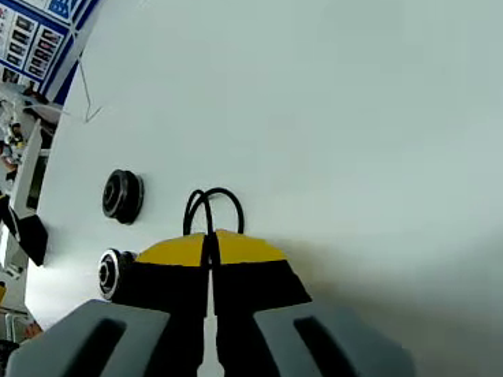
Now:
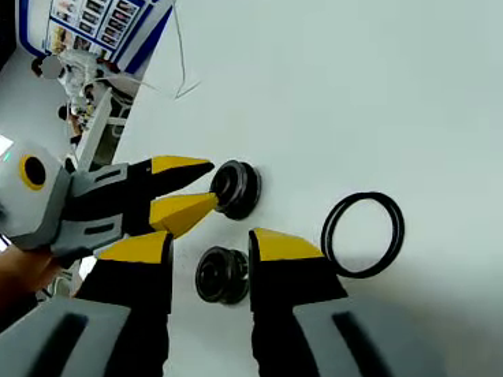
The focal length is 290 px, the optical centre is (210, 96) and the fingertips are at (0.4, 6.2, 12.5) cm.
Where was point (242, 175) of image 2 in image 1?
[123, 182]
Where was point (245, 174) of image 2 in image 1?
[126, 180]
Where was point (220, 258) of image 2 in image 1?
[111, 259]
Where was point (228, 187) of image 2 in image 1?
[113, 194]
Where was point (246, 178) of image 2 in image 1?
[127, 184]
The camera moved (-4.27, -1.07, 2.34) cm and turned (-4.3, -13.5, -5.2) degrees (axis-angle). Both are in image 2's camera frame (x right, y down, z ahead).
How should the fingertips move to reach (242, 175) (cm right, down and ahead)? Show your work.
Same point in image 1: (123, 182)
Lens distortion: too large to triangulate
Depth by eye ≈ 19.8 cm
Right of the camera ≈ 2.2 cm
Down from the camera ≈ 5.6 cm
From the fingertips = (right, down, depth) - fingertips = (2.2, 5.6, 19.8) - (0.4, 6.2, 12.5) = (1.8, -0.6, 7.3) cm
Would the fingertips close on that exact spot? no
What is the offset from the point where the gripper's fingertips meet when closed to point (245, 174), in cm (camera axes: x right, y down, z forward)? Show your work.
Same point in image 1: (126, 180)
Lens distortion: too large to triangulate
Depth by eye ≈ 19.9 cm
Right of the camera = (x - centre x) * depth / focal length = (245 - 210) * 19.9 / 290 = 2.4 cm
Down from the camera = (y - centre y) * depth / focal length = (174 - 96) * 19.9 / 290 = 5.4 cm
From the fingertips = (right, down, depth) - fingertips = (2.4, 5.4, 19.9) - (0.4, 6.2, 12.5) = (2.0, -0.8, 7.4) cm
Would the fingertips close on that exact spot? no
